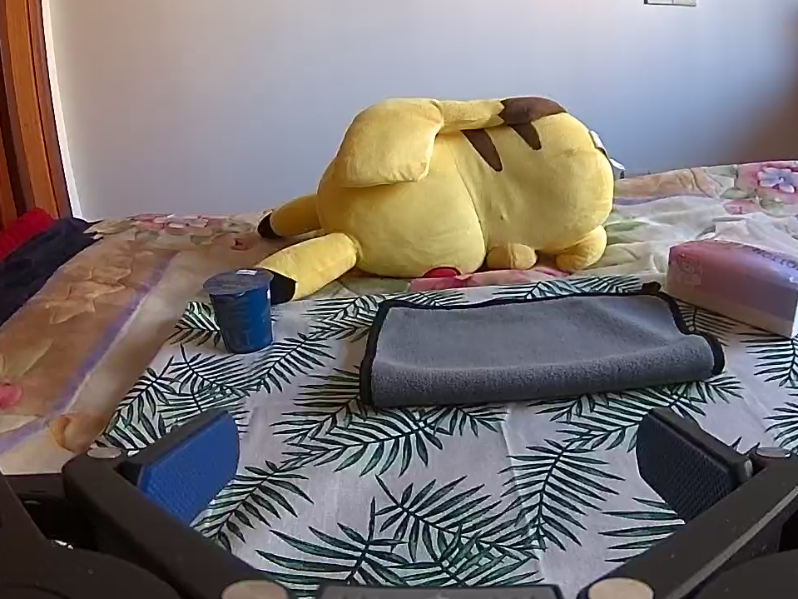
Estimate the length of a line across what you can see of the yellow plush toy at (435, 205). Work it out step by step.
Actual size ≈ 20.4 cm
Edges: (424, 99), (442, 266)
Size in pixels = √((442 − 424)² + (266 − 99)²) = 168 px
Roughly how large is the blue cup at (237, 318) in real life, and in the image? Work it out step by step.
Actual size ≈ 7.6 cm
Edges: (237, 270), (238, 353)
Size in pixels = √((238 − 237)² + (353 − 270)²) = 83 px
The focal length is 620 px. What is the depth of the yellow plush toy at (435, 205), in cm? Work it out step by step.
Depth = focal length × actual size / size in pixels = 620 × 20.4 / 168 = 75.3 cm
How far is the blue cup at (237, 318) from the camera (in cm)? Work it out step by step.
Depth = focal length × actual size / size in pixels = 620 × 7.6 / 83 = 56.8 cm
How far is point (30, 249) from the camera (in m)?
0.732
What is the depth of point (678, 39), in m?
1.610
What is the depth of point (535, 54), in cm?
162.7
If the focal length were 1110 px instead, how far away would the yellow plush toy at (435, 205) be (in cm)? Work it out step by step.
Depth = focal length × actual size / size in pixels = 1110 × 20.4 / 168 = 134.8 cm
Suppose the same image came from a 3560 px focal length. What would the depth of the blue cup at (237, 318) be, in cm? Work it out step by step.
Depth = focal length × actual size / size in pixels = 3560 × 7.6 / 83 = 326.0 cm
